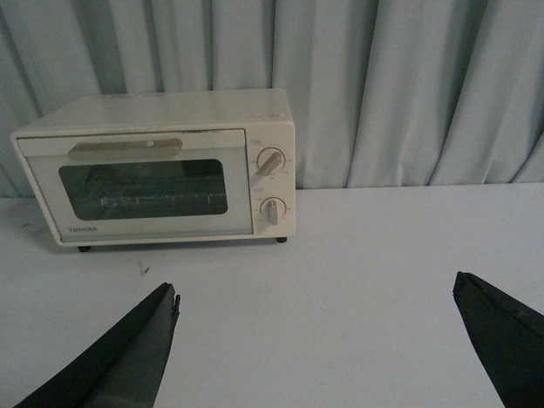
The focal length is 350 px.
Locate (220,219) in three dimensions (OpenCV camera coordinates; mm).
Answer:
(-69, 20, 466)

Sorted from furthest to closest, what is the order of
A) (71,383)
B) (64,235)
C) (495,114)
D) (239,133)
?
1. (495,114)
2. (64,235)
3. (239,133)
4. (71,383)

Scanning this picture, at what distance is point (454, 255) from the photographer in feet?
1.70

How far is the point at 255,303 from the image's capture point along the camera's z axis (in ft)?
1.45

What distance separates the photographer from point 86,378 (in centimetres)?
6.5

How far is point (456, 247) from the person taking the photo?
20.99 inches

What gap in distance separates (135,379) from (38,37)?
57.5 cm

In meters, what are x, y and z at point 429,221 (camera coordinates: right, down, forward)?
(0.273, 0.030, 0.599)

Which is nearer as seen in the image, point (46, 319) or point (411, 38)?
point (46, 319)

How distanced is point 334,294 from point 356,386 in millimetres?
128

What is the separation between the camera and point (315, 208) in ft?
2.10

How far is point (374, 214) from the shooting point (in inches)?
24.39

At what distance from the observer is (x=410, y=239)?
554mm

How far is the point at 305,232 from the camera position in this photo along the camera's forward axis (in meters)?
0.57

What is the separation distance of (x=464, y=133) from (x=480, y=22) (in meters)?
0.17

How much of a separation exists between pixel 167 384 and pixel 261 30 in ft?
1.53

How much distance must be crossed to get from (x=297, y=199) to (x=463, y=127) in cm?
30.7

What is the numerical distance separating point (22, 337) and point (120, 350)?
1.446ft

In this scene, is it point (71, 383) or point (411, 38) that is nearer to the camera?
point (71, 383)

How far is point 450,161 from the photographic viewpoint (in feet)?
1.99

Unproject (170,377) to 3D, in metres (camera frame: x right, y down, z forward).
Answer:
(-0.106, 0.181, 0.359)

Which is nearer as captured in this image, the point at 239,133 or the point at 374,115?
the point at 239,133

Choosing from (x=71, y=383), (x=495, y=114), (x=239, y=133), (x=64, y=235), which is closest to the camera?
(x=71, y=383)
